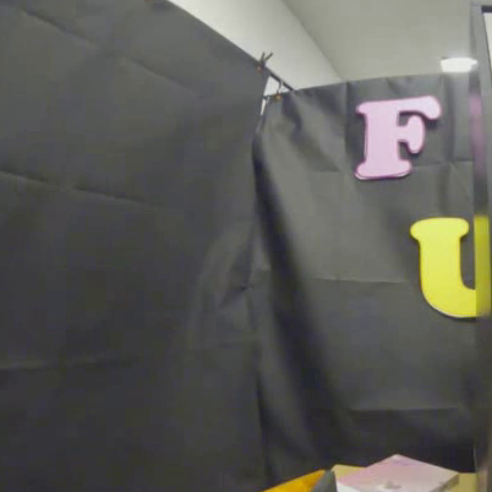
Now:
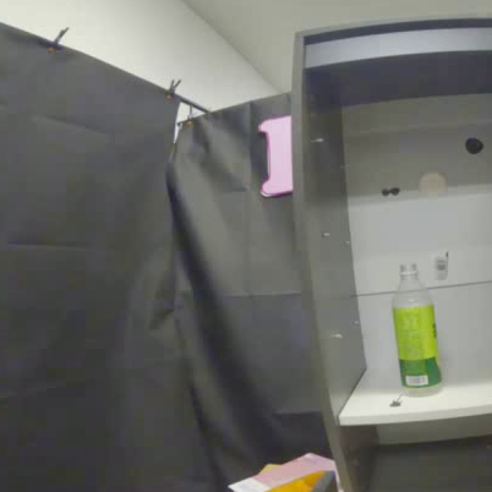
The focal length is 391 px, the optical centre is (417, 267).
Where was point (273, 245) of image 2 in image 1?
[366, 230]
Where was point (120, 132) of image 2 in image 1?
[209, 95]
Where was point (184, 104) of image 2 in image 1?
[272, 79]
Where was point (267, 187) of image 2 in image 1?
[363, 170]
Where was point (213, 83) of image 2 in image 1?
[295, 67]
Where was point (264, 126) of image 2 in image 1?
[364, 108]
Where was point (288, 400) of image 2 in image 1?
[365, 397]
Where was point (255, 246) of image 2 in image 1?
[345, 229]
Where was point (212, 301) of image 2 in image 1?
[293, 283]
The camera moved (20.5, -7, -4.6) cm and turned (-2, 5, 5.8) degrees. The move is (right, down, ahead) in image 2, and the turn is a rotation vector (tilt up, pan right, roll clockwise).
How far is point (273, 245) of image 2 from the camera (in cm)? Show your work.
Match in image 1: (366, 230)
Lens distortion: too large to triangulate
Depth by eye: about 124.7 cm
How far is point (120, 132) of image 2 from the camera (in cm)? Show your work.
Match in image 1: (209, 95)
Lens distortion: too large to triangulate
Depth by eye: about 101.5 cm
